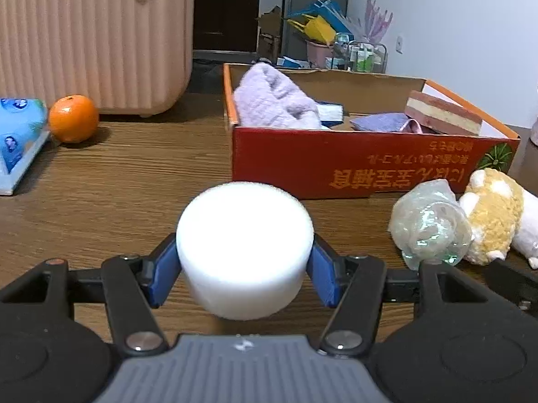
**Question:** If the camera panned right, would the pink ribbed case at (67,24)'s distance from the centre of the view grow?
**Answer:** yes

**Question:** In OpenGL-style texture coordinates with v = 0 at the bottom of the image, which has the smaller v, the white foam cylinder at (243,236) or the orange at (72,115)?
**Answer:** the white foam cylinder

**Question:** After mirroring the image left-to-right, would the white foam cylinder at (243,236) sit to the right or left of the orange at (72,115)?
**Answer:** left

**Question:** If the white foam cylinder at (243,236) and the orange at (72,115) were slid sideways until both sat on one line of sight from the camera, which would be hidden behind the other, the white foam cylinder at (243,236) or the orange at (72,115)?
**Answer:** the orange

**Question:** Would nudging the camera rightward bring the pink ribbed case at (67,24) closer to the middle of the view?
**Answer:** no

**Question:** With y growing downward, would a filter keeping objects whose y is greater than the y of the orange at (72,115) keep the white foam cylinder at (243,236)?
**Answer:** yes

